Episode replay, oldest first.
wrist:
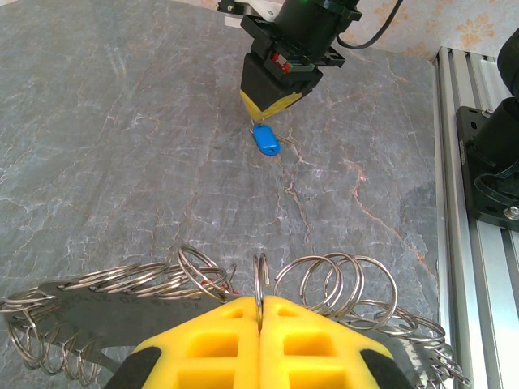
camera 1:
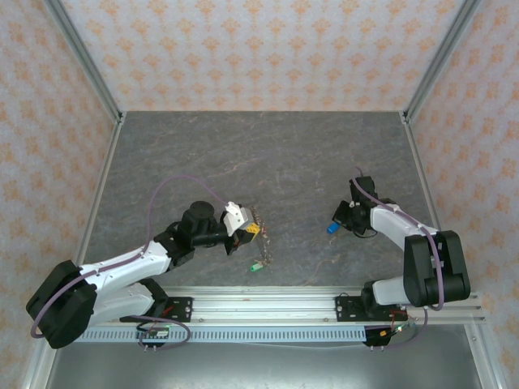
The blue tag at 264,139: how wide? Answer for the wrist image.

Roughly 0.024 metres.

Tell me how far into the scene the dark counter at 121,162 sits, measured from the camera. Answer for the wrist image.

Roughly 0.315 metres.

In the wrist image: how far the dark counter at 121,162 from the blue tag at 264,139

Roughly 0.148 metres.

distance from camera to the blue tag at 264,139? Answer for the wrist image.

Roughly 0.345 metres.

